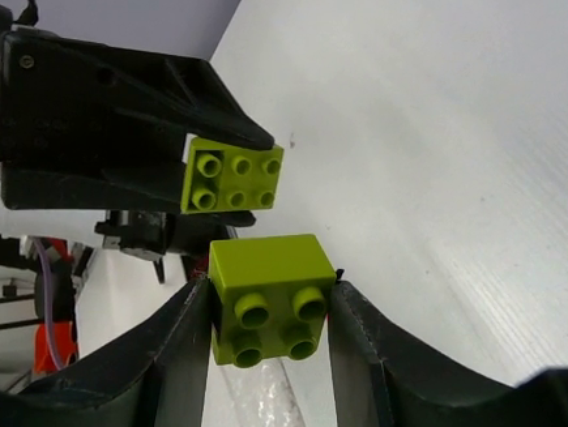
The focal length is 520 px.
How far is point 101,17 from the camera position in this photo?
0.735 m

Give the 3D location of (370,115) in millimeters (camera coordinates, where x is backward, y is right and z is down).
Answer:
(-477, 79, -90)

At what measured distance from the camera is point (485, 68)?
15.15 inches

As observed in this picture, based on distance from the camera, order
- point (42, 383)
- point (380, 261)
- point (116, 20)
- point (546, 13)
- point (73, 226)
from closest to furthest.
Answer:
point (42, 383), point (546, 13), point (380, 261), point (73, 226), point (116, 20)

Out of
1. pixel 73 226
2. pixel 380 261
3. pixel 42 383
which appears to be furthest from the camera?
pixel 73 226

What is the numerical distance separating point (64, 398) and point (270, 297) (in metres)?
0.073

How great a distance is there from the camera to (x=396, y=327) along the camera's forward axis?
0.103m

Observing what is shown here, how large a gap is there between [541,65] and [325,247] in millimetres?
238

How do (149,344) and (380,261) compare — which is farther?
(380,261)

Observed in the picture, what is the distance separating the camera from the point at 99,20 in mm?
738

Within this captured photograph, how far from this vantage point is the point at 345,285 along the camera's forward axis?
13.6 cm

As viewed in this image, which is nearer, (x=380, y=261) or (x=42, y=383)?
(x=42, y=383)

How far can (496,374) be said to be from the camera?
338 millimetres

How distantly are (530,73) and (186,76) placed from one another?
0.783 ft

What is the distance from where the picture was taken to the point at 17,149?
9.47 inches

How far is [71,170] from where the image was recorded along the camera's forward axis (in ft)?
0.818

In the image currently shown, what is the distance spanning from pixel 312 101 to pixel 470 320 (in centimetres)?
29.0

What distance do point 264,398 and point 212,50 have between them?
55.1 cm

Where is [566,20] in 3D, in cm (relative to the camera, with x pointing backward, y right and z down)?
(-34.1, 18.5, -12.7)

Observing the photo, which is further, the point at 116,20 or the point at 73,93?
the point at 116,20

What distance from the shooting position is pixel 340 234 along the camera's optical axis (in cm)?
48.1

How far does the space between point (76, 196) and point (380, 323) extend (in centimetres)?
19.2

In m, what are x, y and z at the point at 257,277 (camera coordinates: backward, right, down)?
(-0.131, -0.007, 0.016)
